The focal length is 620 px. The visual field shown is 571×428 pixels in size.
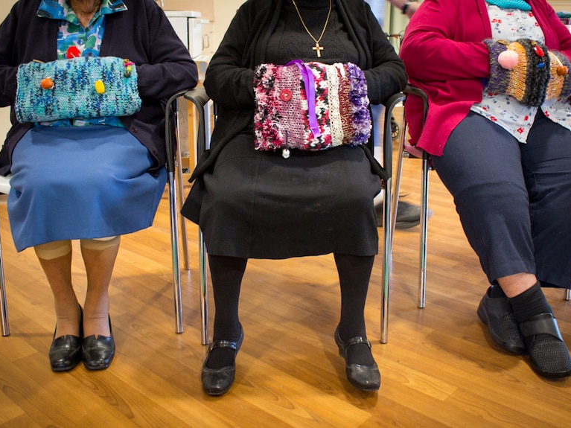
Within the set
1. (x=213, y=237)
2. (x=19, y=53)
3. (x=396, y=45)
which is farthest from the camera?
(x=396, y=45)

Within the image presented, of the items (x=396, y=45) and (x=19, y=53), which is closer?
(x=19, y=53)

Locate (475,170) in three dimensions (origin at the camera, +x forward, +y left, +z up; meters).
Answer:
(1.68, -0.52, 0.12)

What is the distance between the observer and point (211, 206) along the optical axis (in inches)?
59.5

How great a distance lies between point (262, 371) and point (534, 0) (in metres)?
1.40

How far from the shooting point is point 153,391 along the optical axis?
5.07ft

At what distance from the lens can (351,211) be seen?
1.49 meters

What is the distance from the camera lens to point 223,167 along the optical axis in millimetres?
1577

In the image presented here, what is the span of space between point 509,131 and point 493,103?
10 cm

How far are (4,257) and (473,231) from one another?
5.82 feet

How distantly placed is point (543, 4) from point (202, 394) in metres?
1.56

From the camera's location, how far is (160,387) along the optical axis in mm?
1567

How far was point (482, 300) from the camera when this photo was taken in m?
1.87

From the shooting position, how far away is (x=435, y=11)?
73.9 inches

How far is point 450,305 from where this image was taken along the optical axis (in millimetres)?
2023

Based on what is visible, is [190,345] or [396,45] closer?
[190,345]

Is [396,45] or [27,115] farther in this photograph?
[396,45]

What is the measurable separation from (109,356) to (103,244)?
305mm

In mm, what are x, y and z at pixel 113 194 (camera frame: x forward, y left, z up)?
(1587, 441, 50)

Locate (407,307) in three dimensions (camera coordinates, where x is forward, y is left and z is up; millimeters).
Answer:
(2020, -402, -306)

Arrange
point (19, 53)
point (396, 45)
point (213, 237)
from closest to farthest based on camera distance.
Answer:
point (213, 237)
point (19, 53)
point (396, 45)

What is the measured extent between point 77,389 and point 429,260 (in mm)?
1412

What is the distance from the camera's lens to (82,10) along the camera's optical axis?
1786 mm
